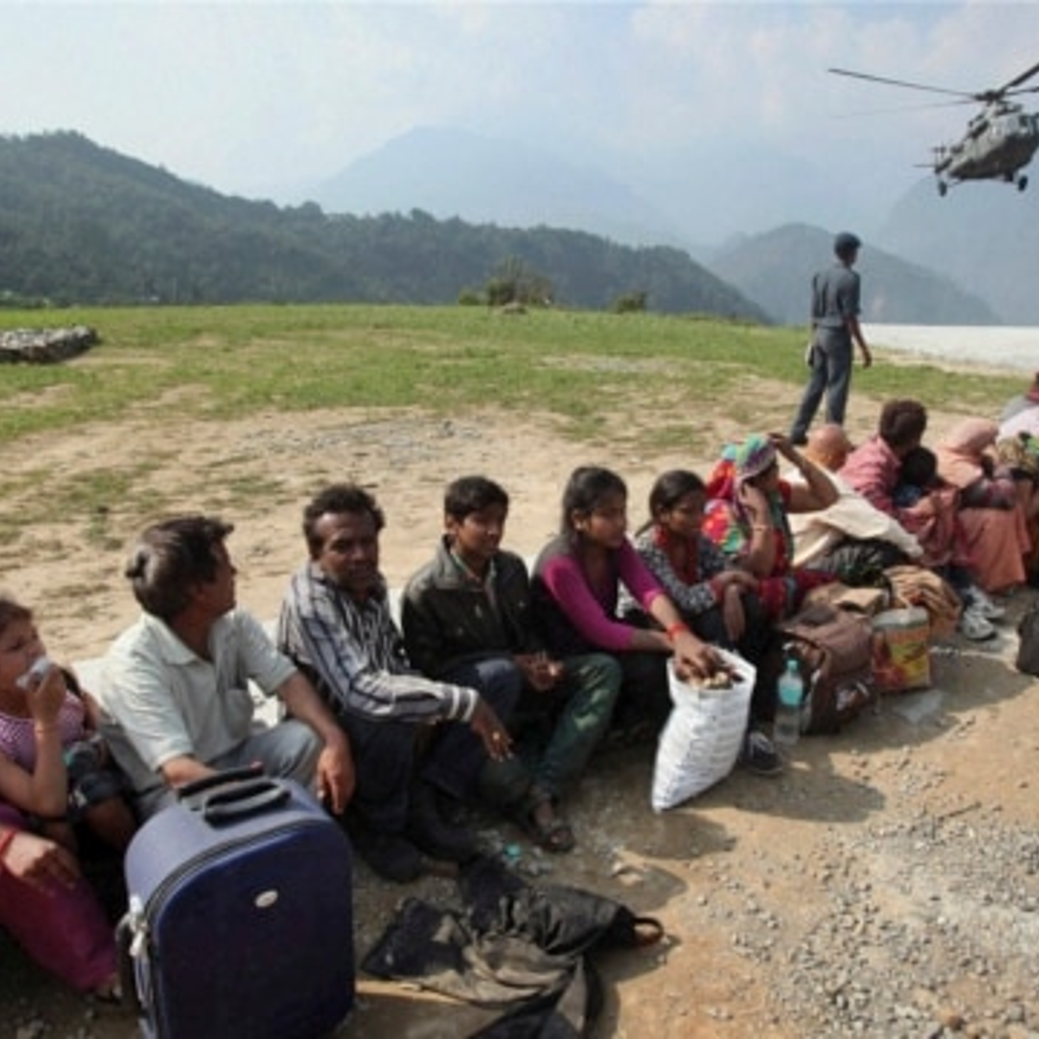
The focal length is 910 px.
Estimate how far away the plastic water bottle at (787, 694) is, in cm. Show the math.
Edges: (794, 656), (787, 745)
Real span ≈ 38.8 cm
Span in pixels = √((794 - 787)² + (745 - 656)²) = 89 px
Distance = focal length · real span / span in pixels = 910 · 38.8 / 89 = 396.7 cm
